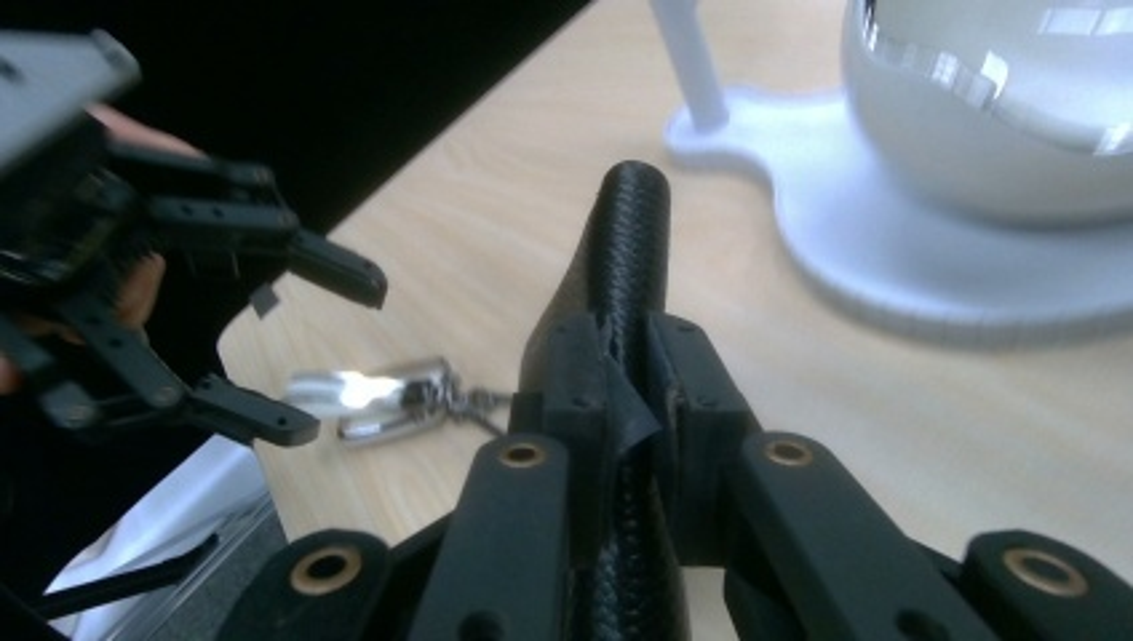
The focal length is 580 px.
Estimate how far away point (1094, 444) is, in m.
0.173
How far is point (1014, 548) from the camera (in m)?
0.056
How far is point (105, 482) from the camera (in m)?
1.384
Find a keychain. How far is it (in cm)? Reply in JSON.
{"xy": [367, 393], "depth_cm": 32.8}
